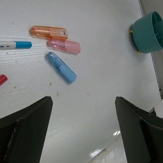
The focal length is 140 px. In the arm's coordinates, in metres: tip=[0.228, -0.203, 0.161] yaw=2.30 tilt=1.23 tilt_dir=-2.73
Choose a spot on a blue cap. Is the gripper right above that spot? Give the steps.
Blue cap: at (24, 45)
Spot straight below the gripper: (31, 106)
Offset right in the image ~ -0.028 m
Offset up in the image ~ 0.114 m
Image right, in the arm's axes = (cos(yaw), sin(yaw)) = (cos(2.30), sin(2.30)) = (-0.666, 0.746)
Image up, in the arm's axes = (-sin(yaw), cos(yaw)) = (-0.746, -0.666)
Move = offset right * image right + offset up * image up = -0.028 * (-0.666, 0.746) + 0.114 * (-0.746, -0.666) = (-0.066, -0.097) m
Goal = tip + move = (0.228, -0.203) + (-0.066, -0.097) = (0.162, -0.300) m
Distance to move = sqrt((-0.066)**2 + (-0.097)**2) = 0.117 m
Lined up (within 0.02 m)? 0.117 >= 0.02, so no
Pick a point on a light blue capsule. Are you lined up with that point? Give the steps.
Light blue capsule: at (60, 66)
Spot straight below the gripper: (31, 106)
Offset right in the image ~ 0.050 m
Offset up in the image ~ 0.088 m
Image right, in the arm's axes = (cos(yaw), sin(yaw)) = (cos(2.30), sin(2.30)) = (-0.666, 0.746)
Image up, in the arm's axes = (-sin(yaw), cos(yaw)) = (-0.746, -0.666)
Move = offset right * image right + offset up * image up = 0.050 * (-0.666, 0.746) + 0.088 * (-0.746, -0.666) = (-0.099, -0.021) m
Goal = tip + move = (0.228, -0.203) + (-0.099, -0.021) = (0.129, -0.224) m
Distance to move = sqrt((-0.099)**2 + (-0.021)**2) = 0.101 m
Lined up (within 0.02 m)? 0.101 >= 0.02, so no
